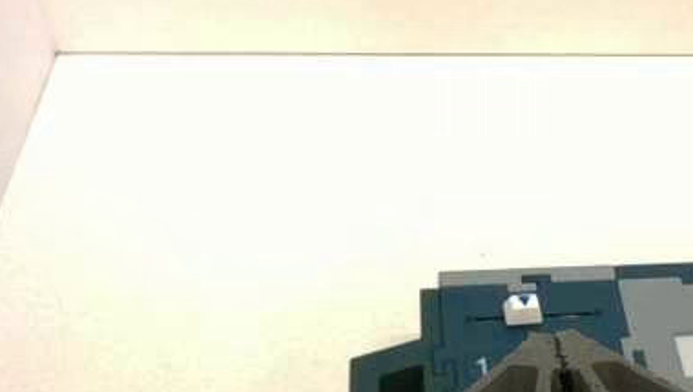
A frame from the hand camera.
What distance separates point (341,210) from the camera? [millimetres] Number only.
582
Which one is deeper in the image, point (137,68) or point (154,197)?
point (137,68)
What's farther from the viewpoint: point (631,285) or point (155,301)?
point (155,301)
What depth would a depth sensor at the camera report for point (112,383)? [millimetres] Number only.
506
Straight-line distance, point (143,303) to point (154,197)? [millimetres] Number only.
91
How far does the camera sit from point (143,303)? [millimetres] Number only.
542
